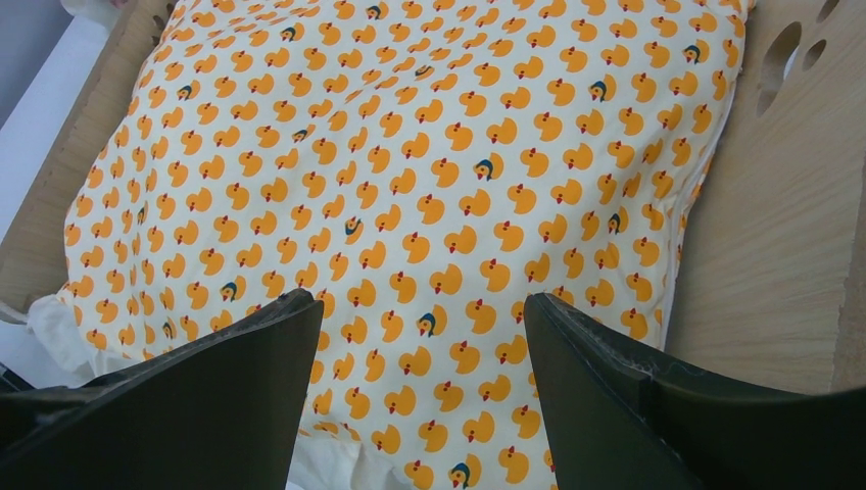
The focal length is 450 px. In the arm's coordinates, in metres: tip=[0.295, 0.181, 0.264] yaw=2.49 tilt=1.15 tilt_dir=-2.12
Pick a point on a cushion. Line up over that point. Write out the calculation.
Cushion: at (425, 158)
Going straight down, the gripper lands at: (455, 321)
Gap right in the picture ≈ -0.015 m
Gap up in the picture ≈ 0.088 m
Picture right, in the arm's axes = (cos(yaw), sin(yaw)) = (cos(2.49), sin(2.49)) = (-0.795, 0.606)
Picture up, in the arm's axes = (-sin(yaw), cos(yaw)) = (-0.606, -0.795)
Move = gap right × picture right + gap up × picture up = -0.015 × (-0.795, 0.606) + 0.088 × (-0.606, -0.795) = (-0.041, -0.079) m
Target = tip + move = (0.295, 0.181) + (-0.041, -0.079) = (0.254, 0.102) m
Length of the move = √((-0.041)² + (-0.079)²) = 0.089 m
Already lined up (within 0.02 m)? 0.089 ≥ 0.02, so no
